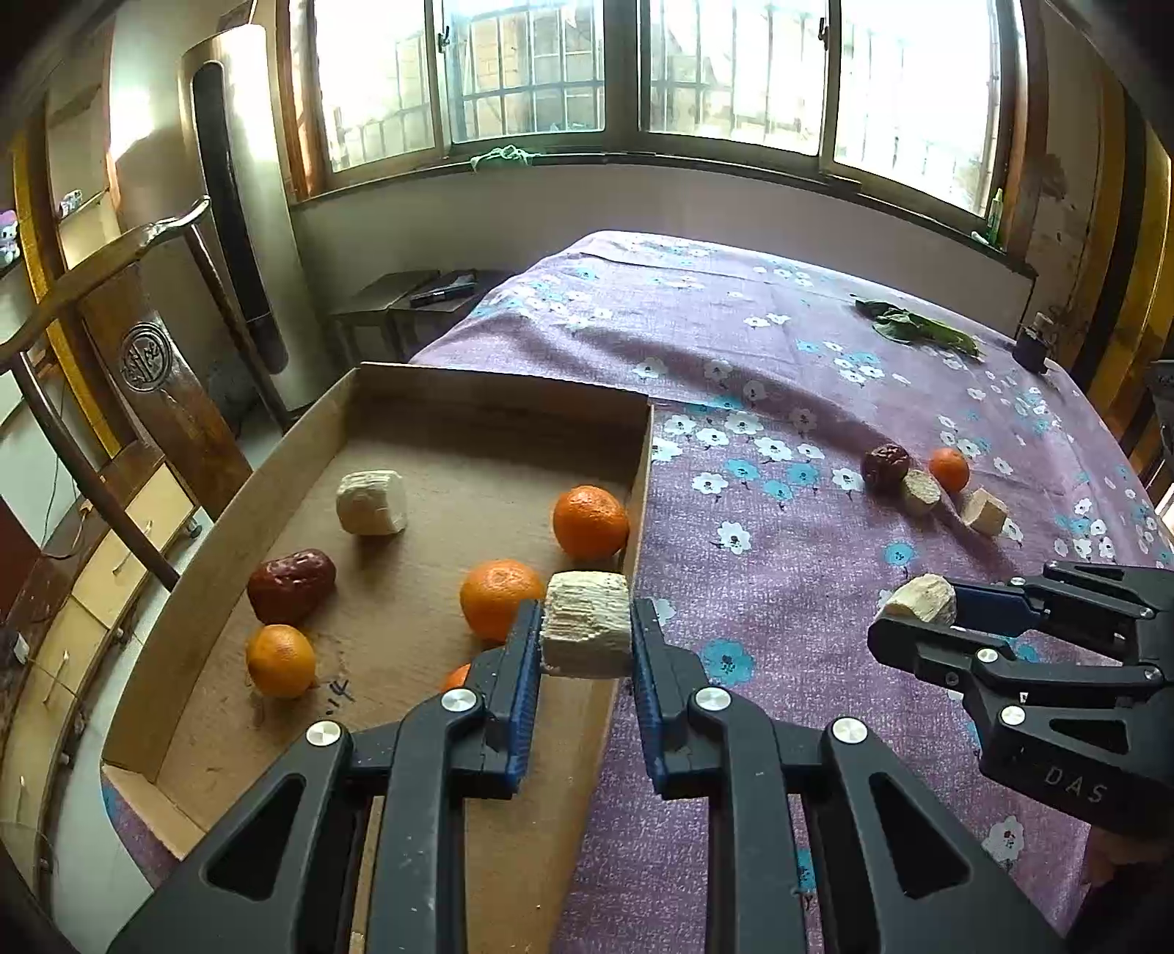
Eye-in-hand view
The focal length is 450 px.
**Question:** Give three numbers, x, y, z, in inches: the position of the pale chunk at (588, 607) relative to the camera, with axes x right, y up, z backward.
**Answer:** [0.0, -1.0, -4.1]

